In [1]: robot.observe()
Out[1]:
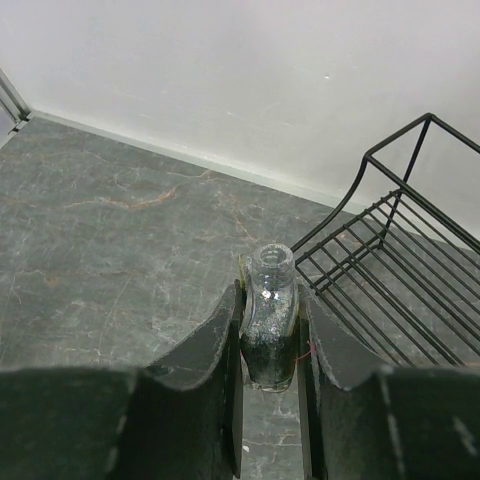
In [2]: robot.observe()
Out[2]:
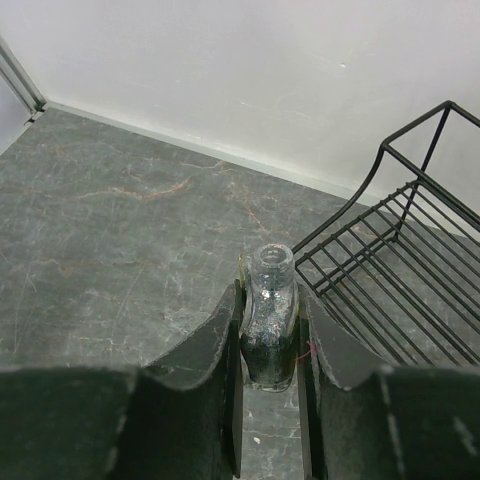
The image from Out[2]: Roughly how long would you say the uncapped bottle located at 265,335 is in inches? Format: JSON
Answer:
{"value_in": 2}
